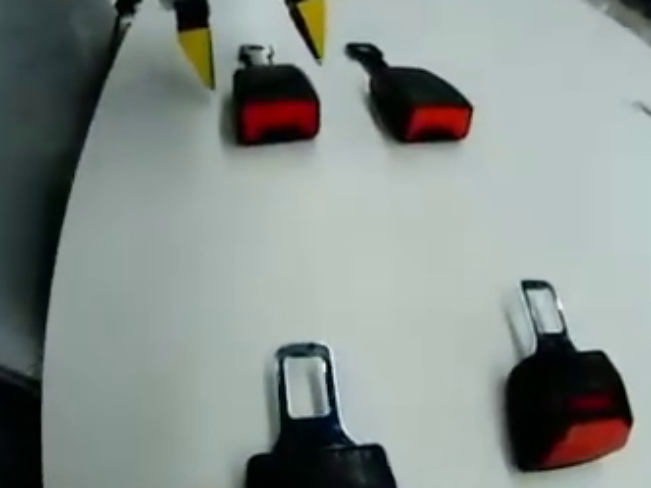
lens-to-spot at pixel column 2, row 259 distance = 6.9 in.
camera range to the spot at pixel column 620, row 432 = 5.0 in.
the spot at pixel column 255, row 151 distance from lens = 9.7 in.
